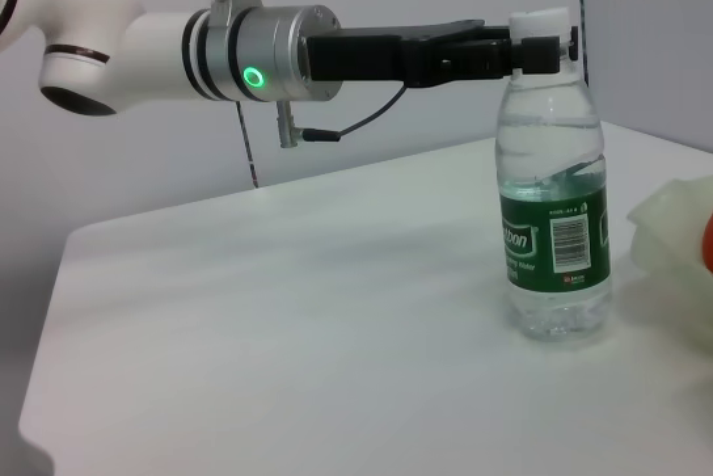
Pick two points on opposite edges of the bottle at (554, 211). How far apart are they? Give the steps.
Actual span ~ 18.6 cm
Edge pixels: (539, 12), (564, 338)
Apparent span = sqrt((564 - 539)**2 + (338 - 12)**2) = 327 px
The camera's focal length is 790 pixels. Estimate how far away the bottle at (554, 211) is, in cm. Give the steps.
Distance = focal length * actual span / apparent span = 790 * 18.6 / 327 = 44.9 cm
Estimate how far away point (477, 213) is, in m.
0.693
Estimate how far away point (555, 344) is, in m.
0.461
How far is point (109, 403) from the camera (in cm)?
46.3
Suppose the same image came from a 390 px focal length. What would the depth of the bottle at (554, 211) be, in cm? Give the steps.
Distance = focal length * actual span / apparent span = 390 * 18.6 / 327 = 22.2 cm
